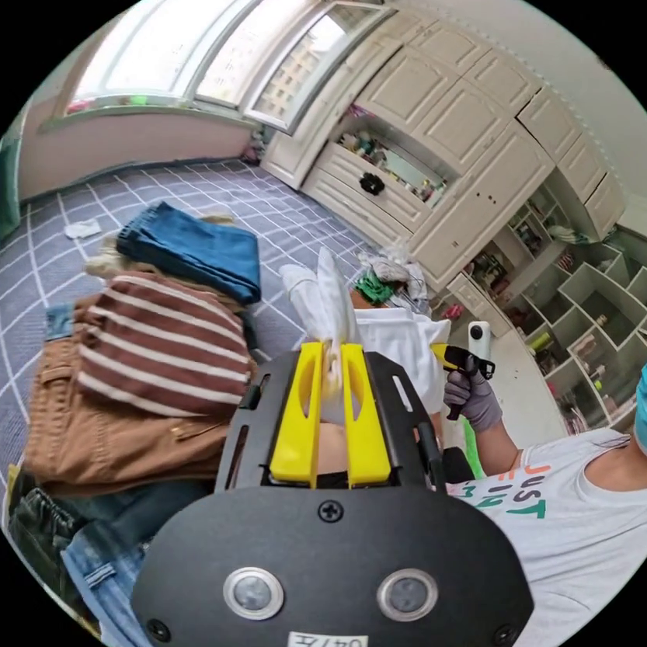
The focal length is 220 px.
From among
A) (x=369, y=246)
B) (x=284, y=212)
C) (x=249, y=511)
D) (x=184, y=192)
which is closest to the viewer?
(x=249, y=511)

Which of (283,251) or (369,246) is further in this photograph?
(369,246)

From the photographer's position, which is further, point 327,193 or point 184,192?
point 327,193

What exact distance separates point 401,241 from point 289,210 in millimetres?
1266

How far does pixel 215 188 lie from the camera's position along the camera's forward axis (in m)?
1.569

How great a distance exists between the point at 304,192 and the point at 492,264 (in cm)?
283.7

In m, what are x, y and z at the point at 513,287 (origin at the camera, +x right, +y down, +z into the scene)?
(2.882, -0.622, 2.537)

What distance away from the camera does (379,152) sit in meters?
2.072

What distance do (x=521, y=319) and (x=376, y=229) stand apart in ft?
8.674

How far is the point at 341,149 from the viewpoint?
1988 mm

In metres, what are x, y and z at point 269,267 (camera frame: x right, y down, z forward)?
(-0.308, -0.319, 1.203)

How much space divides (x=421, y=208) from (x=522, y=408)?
2399 mm

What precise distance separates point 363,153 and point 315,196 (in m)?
0.766

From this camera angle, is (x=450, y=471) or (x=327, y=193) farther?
(x=327, y=193)

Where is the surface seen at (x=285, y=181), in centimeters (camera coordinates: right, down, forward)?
(-46.9, -171.4, 231.9)

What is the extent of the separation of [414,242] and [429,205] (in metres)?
0.475

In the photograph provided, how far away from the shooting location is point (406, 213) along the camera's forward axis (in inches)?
84.29

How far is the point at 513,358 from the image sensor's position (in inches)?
81.36

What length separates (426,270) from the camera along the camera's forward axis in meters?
2.359

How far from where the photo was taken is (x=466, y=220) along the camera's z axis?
6.361 ft

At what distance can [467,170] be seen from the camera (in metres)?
1.675

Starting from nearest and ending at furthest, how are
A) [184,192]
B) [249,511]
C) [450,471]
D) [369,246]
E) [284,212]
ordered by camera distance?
[249,511]
[450,471]
[184,192]
[284,212]
[369,246]

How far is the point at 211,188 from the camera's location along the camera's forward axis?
1.542 meters
